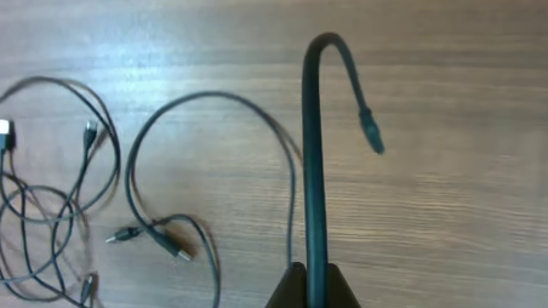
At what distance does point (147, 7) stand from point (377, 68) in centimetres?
22.0

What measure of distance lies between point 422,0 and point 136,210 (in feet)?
1.058

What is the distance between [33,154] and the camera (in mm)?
425

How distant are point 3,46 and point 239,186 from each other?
285mm

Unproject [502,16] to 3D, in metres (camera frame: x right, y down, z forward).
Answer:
(0.181, -0.109, 0.289)

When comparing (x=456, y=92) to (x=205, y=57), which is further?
(x=205, y=57)

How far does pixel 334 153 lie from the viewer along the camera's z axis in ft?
1.111

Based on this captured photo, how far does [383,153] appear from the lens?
1.072ft

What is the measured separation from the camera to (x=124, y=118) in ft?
1.284

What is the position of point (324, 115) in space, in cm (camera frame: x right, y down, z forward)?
(4.4, -3.3, 33.7)

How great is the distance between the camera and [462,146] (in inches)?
12.14

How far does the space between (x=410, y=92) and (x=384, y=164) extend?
64mm

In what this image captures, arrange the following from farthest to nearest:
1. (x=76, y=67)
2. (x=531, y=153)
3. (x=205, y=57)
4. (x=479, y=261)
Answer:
(x=76, y=67)
(x=205, y=57)
(x=479, y=261)
(x=531, y=153)

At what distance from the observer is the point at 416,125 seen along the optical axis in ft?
1.039

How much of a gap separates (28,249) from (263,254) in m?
0.255

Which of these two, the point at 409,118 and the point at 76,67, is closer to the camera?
the point at 409,118

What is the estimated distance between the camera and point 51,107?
16.25 inches

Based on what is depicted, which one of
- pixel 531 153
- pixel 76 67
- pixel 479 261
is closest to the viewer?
pixel 531 153

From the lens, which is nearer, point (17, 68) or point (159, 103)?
point (159, 103)

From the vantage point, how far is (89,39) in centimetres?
39.3

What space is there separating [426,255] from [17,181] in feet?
1.346

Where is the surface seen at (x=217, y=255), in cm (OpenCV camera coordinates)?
(-5.1, 9.4, 38.0)

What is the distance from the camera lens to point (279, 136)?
0.351 metres
